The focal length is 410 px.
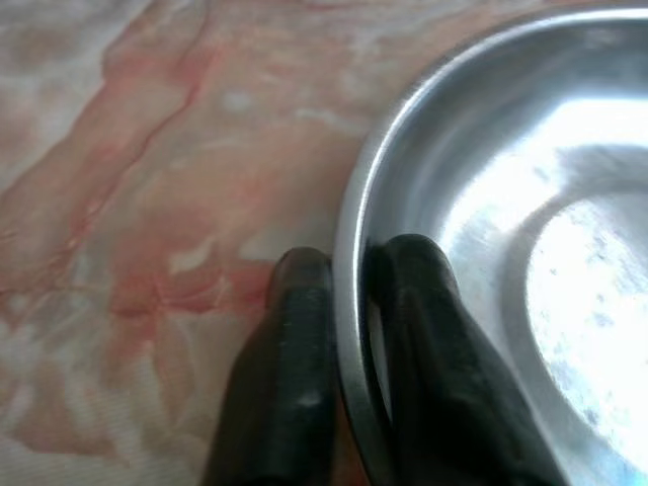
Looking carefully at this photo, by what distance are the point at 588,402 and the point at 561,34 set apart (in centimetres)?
10.0

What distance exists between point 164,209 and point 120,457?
0.074 metres

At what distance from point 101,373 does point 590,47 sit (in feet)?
0.556

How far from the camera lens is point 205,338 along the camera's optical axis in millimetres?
116

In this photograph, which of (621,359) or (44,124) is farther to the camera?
(44,124)

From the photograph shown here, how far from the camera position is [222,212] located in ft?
0.445

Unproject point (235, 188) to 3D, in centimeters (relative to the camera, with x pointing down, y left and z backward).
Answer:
(-1.9, 3.2, -14.0)

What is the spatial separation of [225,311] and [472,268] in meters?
0.073

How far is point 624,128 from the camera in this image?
0.434ft

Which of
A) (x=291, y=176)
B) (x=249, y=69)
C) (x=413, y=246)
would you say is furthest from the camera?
(x=249, y=69)

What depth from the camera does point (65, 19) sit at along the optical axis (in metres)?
0.191

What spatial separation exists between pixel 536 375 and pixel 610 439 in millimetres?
20

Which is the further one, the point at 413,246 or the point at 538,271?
the point at 538,271

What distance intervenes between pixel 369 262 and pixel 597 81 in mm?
99

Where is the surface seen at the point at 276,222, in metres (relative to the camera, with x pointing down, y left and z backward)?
(-0.007, 0.017, -0.133)

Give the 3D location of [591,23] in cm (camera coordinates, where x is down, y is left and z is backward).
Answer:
(-6.3, -7.5, -11.6)

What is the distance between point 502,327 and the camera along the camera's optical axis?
0.111m

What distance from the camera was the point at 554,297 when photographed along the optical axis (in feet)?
0.372

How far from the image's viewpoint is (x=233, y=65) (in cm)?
17.1

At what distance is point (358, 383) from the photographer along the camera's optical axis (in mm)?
72

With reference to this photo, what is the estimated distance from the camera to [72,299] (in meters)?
0.123

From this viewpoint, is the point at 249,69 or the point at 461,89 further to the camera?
the point at 249,69

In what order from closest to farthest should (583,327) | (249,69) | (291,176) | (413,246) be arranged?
1. (413,246)
2. (583,327)
3. (291,176)
4. (249,69)
